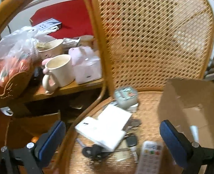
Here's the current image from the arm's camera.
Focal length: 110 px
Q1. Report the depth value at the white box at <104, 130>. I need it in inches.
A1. 8.8 inches or so.

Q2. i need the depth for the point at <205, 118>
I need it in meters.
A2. 0.222 meters from the camera.

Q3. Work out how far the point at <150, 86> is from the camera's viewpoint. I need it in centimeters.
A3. The camera is 34.5 centimeters from the point at <150, 86>.

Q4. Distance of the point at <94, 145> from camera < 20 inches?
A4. Yes.

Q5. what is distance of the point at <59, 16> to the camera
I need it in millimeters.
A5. 1266 millimeters from the camera.

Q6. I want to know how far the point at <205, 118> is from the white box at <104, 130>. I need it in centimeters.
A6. approx 29.6 centimeters

